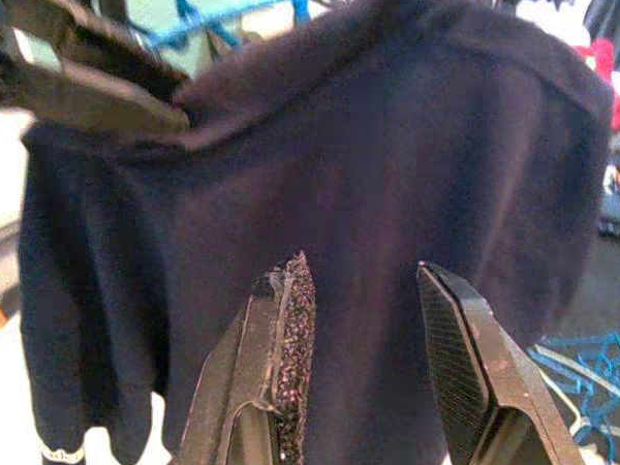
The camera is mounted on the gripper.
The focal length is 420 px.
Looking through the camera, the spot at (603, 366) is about 956 millimetres away.
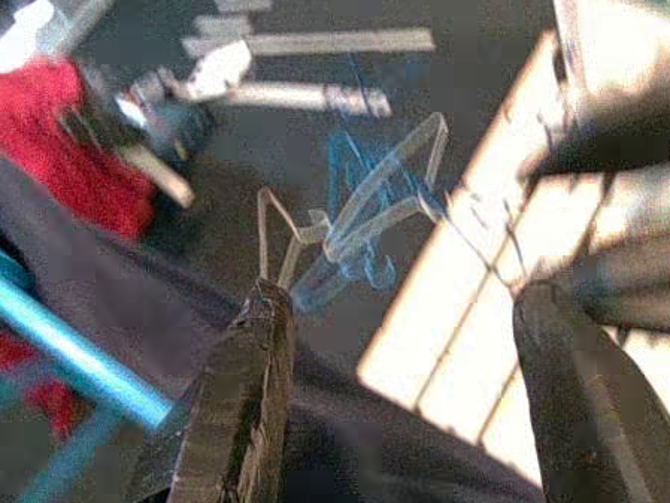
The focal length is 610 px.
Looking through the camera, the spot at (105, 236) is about 173 millimetres away.
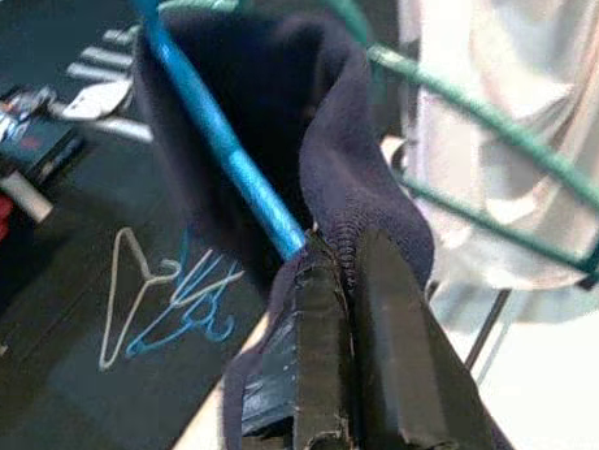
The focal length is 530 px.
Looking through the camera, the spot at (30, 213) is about 1313 millimetres away.
